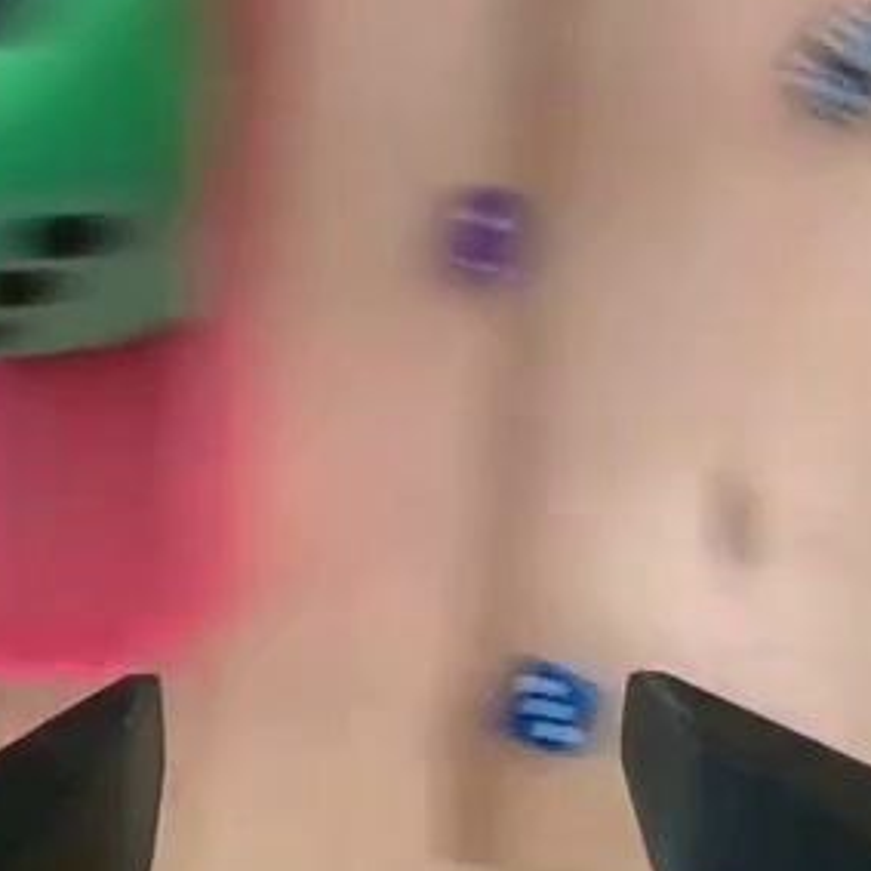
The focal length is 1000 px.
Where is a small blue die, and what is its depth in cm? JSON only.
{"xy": [546, 712], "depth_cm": 17.4}
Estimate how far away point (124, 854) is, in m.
0.090
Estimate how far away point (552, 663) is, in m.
0.184
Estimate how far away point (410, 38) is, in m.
0.201
